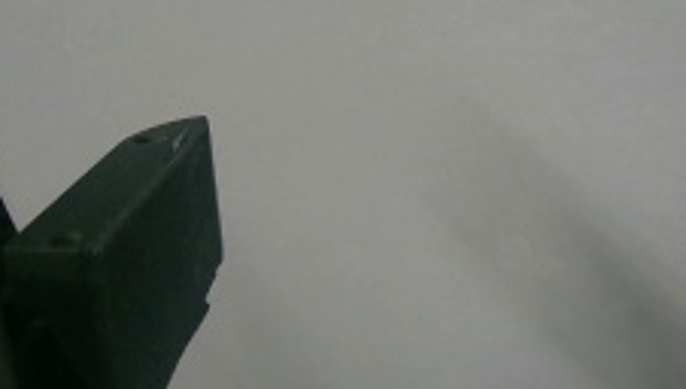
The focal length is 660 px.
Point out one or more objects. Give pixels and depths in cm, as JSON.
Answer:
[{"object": "white bench", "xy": [481, 4], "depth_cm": 17.8}]

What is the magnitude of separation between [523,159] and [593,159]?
0.016m

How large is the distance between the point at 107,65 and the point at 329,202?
11.0cm

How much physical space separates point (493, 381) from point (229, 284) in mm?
74

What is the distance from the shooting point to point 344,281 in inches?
6.42

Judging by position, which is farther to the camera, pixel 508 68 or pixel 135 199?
pixel 508 68

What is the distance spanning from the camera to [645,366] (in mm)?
127

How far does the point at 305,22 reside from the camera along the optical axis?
0.204m

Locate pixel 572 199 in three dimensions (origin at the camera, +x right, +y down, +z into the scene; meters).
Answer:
(0.052, 0.001, 0.146)

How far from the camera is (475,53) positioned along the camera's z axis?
0.173 meters

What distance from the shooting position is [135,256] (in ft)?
0.256

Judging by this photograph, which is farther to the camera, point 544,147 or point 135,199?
point 544,147

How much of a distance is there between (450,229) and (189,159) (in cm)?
7.9

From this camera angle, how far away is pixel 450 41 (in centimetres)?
17.8

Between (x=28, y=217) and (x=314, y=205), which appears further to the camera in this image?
(x=28, y=217)

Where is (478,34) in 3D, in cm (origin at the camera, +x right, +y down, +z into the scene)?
(3.7, -4.3, 17.5)

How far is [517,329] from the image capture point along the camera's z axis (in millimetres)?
140

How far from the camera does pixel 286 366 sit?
6.34 inches
